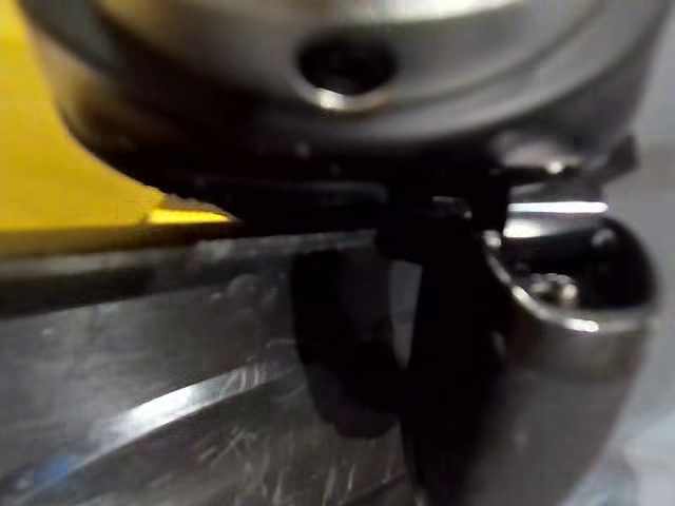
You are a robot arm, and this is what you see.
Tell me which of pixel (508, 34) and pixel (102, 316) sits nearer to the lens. pixel (508, 34)
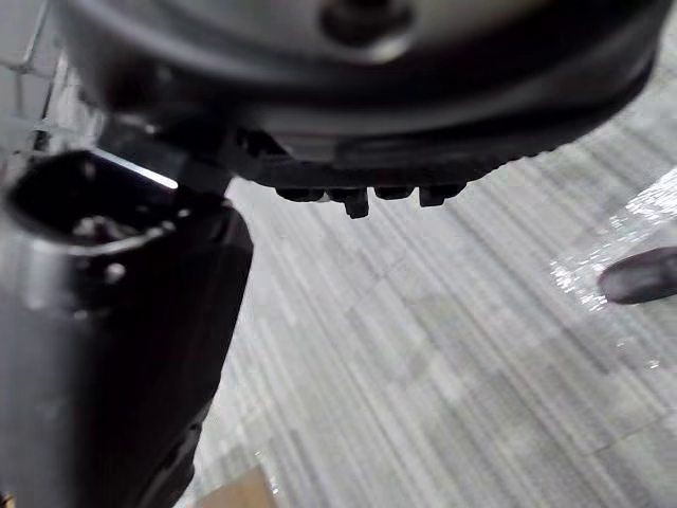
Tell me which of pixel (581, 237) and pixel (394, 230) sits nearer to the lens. pixel (581, 237)
